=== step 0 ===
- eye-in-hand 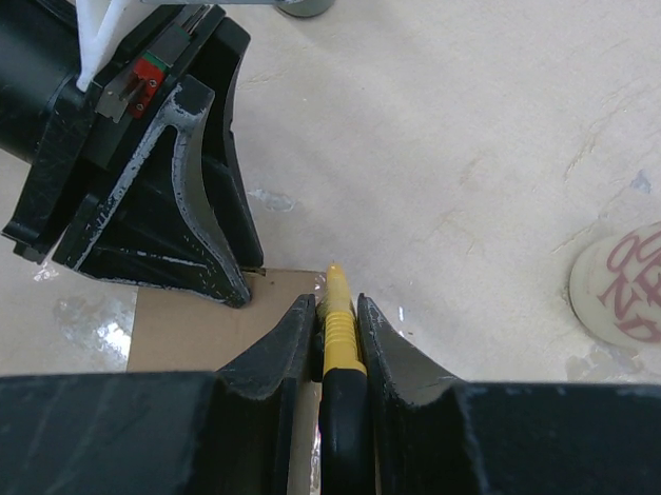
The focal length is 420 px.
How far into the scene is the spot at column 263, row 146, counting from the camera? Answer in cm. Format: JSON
{"answer_cm": 29.9}
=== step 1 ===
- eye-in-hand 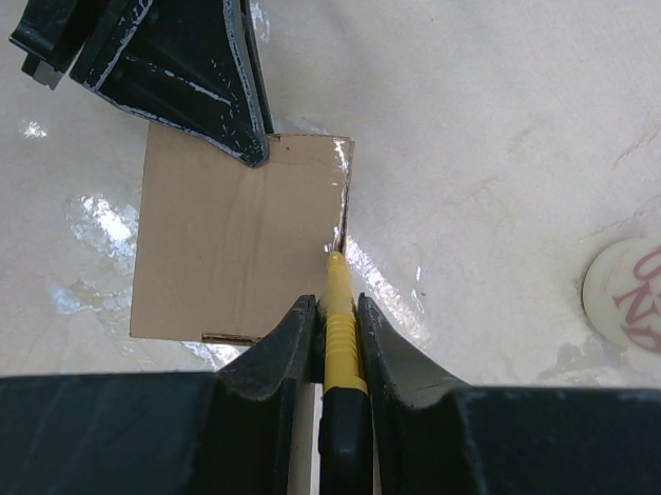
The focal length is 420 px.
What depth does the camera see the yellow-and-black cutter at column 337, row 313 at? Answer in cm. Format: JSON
{"answer_cm": 12.5}
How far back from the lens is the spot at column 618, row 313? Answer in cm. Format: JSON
{"answer_cm": 25.6}
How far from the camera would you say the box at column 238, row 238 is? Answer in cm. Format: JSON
{"answer_cm": 20.8}
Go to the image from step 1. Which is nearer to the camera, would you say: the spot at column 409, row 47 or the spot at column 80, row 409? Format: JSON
{"answer": "spot at column 80, row 409"}
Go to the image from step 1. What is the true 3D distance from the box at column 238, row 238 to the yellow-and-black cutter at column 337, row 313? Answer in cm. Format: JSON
{"answer_cm": 9.9}
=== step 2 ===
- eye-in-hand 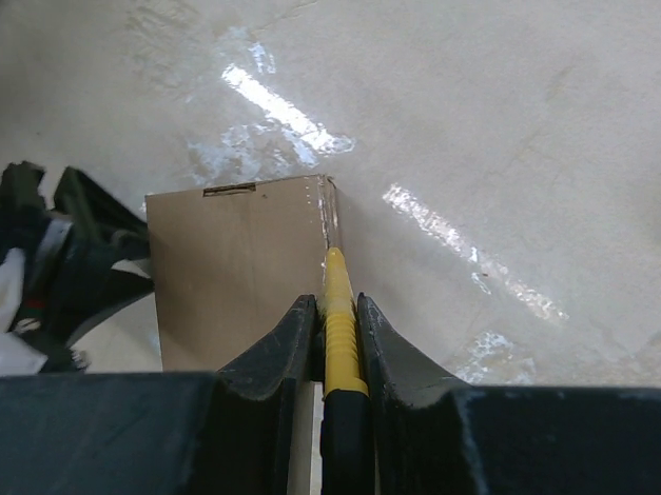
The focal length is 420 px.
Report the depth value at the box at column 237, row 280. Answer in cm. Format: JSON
{"answer_cm": 22.3}
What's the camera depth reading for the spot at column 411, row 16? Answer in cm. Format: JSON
{"answer_cm": 26.5}
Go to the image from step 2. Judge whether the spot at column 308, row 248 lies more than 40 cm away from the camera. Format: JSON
{"answer": false}
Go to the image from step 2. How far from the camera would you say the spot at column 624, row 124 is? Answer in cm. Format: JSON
{"answer_cm": 24.7}
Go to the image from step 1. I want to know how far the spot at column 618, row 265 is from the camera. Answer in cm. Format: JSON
{"answer_cm": 26.4}
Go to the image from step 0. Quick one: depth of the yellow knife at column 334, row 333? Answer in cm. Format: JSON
{"answer_cm": 11.1}
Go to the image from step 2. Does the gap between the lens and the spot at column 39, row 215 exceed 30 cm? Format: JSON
{"answer": false}
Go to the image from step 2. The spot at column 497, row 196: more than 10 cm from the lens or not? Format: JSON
{"answer": true}
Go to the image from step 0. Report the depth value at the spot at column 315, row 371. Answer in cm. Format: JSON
{"answer_cm": 11.4}
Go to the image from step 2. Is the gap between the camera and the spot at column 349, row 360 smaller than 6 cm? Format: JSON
{"answer": false}
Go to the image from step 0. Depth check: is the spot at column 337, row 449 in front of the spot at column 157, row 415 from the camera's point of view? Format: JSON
{"answer": false}
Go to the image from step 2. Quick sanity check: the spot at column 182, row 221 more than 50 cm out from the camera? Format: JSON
{"answer": false}
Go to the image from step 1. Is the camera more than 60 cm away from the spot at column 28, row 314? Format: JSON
{"answer": false}
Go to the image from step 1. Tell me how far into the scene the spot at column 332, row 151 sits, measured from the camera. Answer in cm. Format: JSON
{"answer_cm": 21.1}
